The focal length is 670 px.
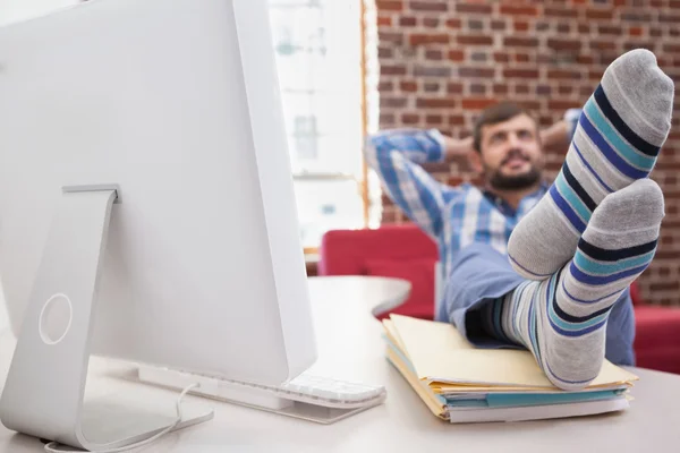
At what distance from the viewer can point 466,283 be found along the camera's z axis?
1.02 metres

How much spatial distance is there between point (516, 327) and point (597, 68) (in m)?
3.35

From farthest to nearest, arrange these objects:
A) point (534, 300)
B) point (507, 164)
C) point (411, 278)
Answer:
point (411, 278)
point (507, 164)
point (534, 300)

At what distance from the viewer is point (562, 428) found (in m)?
0.68

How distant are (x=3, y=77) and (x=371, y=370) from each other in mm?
574

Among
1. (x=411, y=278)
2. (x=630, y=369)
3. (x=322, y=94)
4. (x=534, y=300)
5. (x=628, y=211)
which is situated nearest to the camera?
(x=628, y=211)

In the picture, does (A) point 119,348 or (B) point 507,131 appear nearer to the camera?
(A) point 119,348

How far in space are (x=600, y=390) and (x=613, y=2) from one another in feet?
11.7

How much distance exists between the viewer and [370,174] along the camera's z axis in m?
3.64

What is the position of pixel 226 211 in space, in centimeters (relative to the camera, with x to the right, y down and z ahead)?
(-10, -1, 58)

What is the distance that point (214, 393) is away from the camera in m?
0.79

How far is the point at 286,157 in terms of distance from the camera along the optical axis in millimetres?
586

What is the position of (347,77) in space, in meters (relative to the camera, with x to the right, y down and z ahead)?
(0.04, -0.81, 3.65)

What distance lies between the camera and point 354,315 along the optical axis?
53.8 inches

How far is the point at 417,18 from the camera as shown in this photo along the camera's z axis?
140 inches

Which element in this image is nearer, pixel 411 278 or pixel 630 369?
pixel 630 369

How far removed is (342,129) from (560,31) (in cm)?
133

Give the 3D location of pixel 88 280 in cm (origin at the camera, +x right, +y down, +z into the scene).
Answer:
(-24, 5, 65)

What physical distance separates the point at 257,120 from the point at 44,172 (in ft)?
0.98

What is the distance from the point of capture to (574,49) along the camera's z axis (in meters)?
3.73

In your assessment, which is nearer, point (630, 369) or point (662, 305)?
point (630, 369)

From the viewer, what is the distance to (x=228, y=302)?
1.97 ft

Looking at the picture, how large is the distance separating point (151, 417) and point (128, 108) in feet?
1.07
